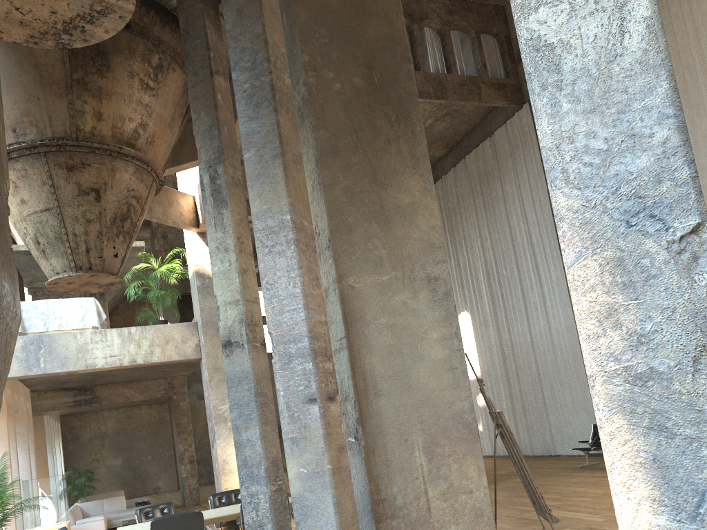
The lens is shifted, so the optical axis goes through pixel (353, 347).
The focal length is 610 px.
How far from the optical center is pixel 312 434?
13.0 ft

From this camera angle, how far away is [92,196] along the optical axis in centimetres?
646

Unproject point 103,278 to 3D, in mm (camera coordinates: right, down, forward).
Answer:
(-2802, -770, 6812)

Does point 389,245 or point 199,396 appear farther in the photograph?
point 199,396

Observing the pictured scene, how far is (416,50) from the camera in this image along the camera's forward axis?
14349 millimetres

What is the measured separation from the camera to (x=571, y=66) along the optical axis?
1522 mm

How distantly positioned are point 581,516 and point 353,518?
4.85 meters

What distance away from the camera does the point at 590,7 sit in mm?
1511

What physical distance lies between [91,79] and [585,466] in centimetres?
1127

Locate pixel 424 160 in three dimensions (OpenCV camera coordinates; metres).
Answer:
(0.64, -1.70, 5.51)

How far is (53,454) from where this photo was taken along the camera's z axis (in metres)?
21.1

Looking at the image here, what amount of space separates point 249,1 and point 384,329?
8.65 feet

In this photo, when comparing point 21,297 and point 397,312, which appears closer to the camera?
point 397,312

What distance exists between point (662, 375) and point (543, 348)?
14.4 metres

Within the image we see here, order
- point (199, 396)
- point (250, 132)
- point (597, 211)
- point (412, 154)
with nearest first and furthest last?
1. point (597, 211)
2. point (250, 132)
3. point (412, 154)
4. point (199, 396)

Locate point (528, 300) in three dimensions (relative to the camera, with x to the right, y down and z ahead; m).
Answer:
(4.50, -1.19, 15.59)

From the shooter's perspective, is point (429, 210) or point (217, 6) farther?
point (217, 6)

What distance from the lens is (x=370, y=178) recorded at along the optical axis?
17.3 feet

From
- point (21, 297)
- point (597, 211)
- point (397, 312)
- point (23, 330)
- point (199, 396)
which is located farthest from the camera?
point (199, 396)

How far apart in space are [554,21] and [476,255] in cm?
1637

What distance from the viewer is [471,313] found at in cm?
1798

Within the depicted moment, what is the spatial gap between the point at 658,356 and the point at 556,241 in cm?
1390

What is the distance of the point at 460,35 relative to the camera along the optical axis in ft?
57.0
